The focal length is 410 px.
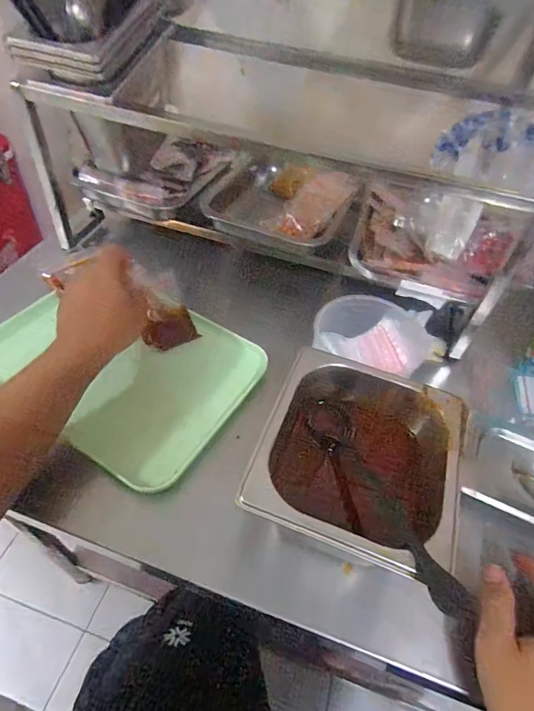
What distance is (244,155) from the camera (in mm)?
694

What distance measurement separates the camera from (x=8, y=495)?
1.132ft

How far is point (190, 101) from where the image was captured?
2.364 ft

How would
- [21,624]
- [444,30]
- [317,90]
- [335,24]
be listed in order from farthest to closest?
1. [21,624]
2. [317,90]
3. [335,24]
4. [444,30]

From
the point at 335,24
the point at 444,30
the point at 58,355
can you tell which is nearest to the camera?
the point at 58,355

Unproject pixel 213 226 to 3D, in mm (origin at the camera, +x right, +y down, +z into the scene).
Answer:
(-76, -181, 578)

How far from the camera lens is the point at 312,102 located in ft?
2.333

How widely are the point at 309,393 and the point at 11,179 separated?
81.1 cm

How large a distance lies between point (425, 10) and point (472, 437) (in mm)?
488

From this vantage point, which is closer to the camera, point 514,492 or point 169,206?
point 514,492

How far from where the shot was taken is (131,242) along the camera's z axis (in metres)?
0.717

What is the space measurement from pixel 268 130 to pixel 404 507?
69.1 centimetres

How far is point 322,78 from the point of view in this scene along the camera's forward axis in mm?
683

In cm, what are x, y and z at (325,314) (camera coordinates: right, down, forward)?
(6.5, -4.6, 46.3)

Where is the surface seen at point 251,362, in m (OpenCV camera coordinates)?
(-0.019, 0.008, 0.499)

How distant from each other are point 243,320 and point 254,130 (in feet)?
1.421

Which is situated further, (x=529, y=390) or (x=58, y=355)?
(x=529, y=390)

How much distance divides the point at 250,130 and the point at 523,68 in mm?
433

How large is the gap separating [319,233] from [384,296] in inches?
4.85

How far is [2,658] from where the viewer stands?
3.088 ft

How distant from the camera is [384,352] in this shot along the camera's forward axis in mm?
461

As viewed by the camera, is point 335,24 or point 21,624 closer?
point 335,24

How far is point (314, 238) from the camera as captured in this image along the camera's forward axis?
21.81 inches
